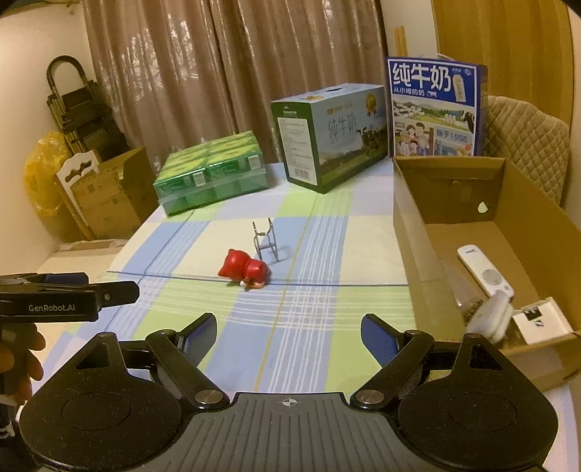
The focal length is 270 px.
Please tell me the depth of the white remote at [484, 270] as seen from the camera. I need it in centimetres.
That's 31.5 cm.
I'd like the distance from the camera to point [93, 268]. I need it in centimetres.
Looks like 102.1 cm.
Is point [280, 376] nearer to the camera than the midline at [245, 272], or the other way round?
Point [280, 376] is closer.
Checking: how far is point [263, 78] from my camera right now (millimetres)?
Roughly 1317 mm from the viewpoint.
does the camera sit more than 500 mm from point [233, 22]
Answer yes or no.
yes
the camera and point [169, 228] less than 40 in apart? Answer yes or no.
yes
